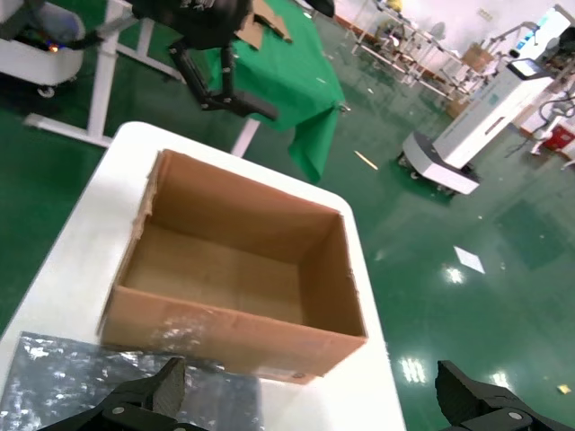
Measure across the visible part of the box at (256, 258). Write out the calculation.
Real span ≈ 27.2 cm
Edges: (222, 363), (279, 191)
Span in the image = √((279 - 222)² + (363 - 191)²) = 181 px
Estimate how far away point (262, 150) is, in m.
2.369
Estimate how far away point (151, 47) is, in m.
2.398
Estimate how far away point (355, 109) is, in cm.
375.5
